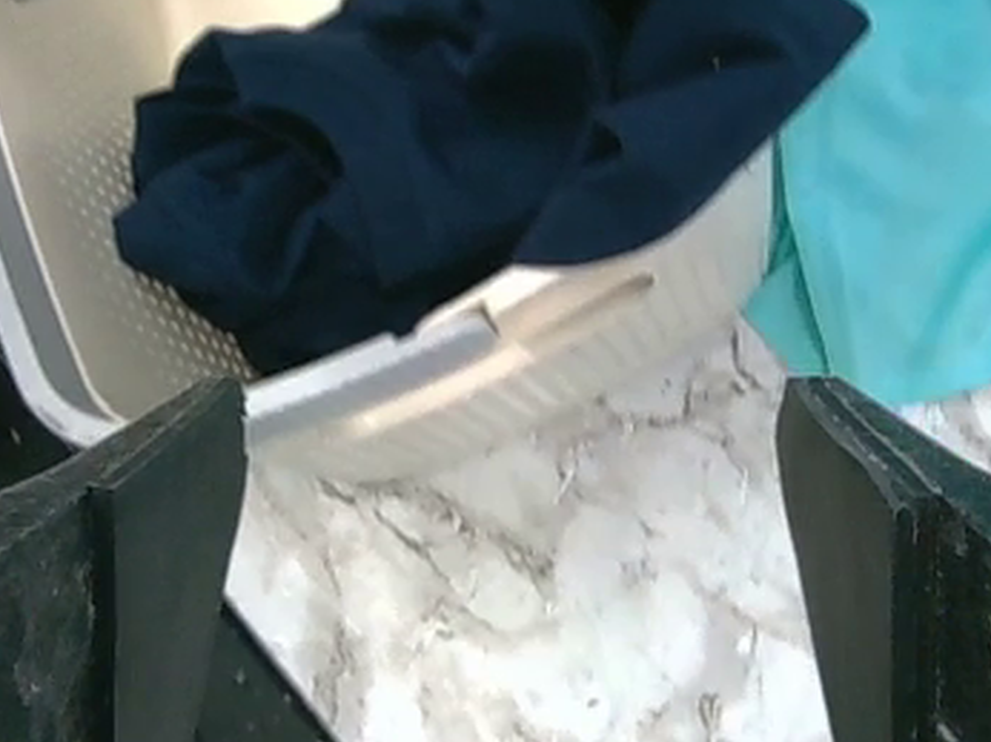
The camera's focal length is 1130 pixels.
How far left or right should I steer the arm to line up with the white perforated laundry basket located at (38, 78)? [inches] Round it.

About 8 inches to the left, I think.

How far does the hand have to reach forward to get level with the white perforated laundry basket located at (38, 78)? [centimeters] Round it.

26 centimeters forward.

